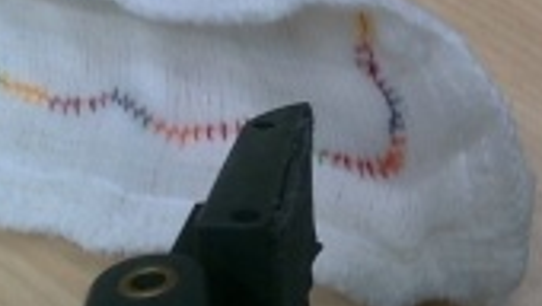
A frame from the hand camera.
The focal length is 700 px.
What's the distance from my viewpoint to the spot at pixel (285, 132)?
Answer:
~91mm.
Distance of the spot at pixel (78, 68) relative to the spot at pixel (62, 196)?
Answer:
~28mm.
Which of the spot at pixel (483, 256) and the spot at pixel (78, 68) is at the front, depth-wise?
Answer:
The spot at pixel (483, 256).
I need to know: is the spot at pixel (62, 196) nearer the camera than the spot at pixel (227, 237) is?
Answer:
No.
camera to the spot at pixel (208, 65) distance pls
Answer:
~145mm.
